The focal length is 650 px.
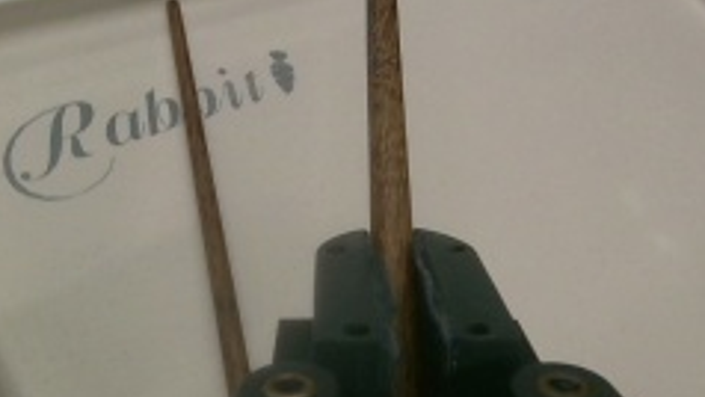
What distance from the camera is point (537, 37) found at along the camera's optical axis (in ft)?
0.935

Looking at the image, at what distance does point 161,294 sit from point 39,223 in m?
0.038

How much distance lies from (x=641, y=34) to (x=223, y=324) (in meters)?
0.249

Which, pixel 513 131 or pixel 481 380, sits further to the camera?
pixel 513 131

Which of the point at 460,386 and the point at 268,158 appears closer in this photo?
the point at 460,386

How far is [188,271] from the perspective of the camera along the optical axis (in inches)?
6.82

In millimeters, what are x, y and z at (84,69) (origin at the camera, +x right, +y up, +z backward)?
(-84, 40, -202)

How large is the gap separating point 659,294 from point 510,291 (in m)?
0.058

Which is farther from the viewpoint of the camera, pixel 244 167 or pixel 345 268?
pixel 244 167

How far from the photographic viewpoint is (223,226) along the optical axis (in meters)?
0.184

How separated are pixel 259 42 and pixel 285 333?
0.165 m

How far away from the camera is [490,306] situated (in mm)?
85

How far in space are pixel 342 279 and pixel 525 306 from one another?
0.404ft

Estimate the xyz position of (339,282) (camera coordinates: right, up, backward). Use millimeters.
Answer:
(-2, -12, -91)

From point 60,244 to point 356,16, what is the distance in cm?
14.5

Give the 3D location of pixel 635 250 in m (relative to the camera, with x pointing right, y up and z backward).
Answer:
(0.099, -0.019, -0.229)

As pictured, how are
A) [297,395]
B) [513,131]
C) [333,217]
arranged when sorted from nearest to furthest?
[297,395] → [333,217] → [513,131]

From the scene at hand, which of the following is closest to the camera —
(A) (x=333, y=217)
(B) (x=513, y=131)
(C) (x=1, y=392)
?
(C) (x=1, y=392)

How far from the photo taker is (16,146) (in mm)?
179

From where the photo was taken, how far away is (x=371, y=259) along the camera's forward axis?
0.329ft

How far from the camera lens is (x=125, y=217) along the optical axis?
177mm

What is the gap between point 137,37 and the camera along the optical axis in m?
0.217

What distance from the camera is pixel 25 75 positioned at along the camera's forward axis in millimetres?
194
